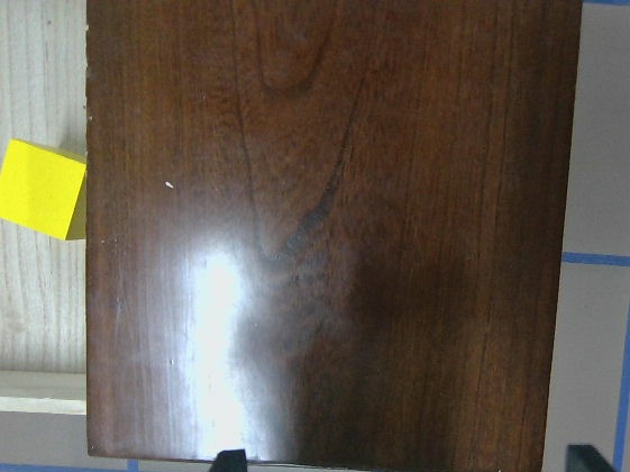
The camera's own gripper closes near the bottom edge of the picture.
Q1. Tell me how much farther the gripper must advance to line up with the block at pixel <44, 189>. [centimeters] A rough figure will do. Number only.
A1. 17

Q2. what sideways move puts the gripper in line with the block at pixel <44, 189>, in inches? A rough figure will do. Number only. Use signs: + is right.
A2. -8

